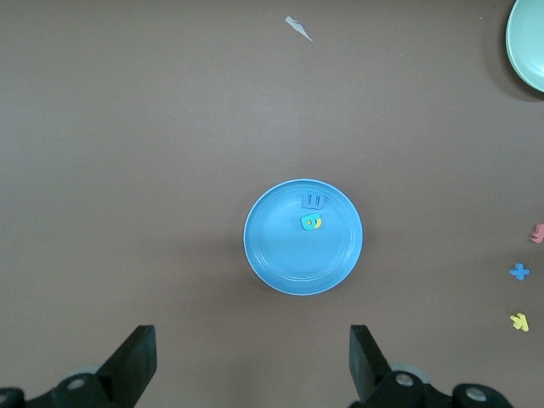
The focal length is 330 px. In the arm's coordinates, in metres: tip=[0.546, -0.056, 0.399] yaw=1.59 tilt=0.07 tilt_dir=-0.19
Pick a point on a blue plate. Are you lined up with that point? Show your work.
Blue plate: pixel (303, 231)
Going straight down, the gripper lands at: (271, 208)
Error right in the picture ≈ 0.052 m
Error up in the picture ≈ -0.042 m
Picture right, in the arm's axes = (cos(yaw), sin(yaw)) = (cos(1.59), sin(1.59)) = (-0.019, 1.000)
Picture up, in the arm's axes = (-sin(yaw), cos(yaw)) = (-1.000, -0.019)
Move = error right * picture right + error up * picture up = 0.052 * (-0.019, 1.000) + (-0.042) * (-1.000, -0.019) = (0.041, 0.053) m
Target = tip + move = (0.546, -0.056) + (0.041, 0.053) = (0.587, -0.003) m
Length of the move = sqrt(0.041^2 + 0.053^2) = 0.067 m
Lined up (within 0.02 m)? 0.067 >= 0.02, so no
